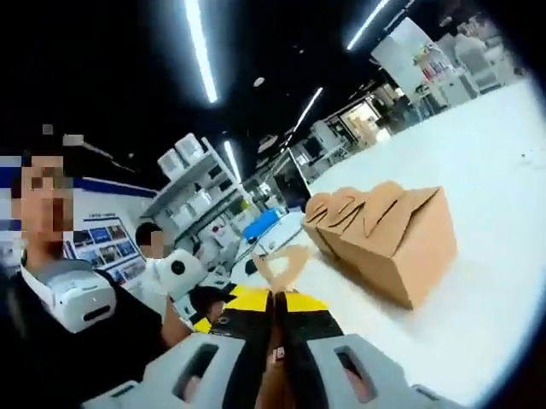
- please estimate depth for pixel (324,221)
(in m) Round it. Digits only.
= 0.29
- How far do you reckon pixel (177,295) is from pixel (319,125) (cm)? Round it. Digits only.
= 568
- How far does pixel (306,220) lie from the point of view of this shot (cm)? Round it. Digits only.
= 36
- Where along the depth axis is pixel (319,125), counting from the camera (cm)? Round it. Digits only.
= 505
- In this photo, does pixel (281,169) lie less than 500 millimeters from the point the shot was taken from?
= no
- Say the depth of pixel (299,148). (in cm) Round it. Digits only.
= 555
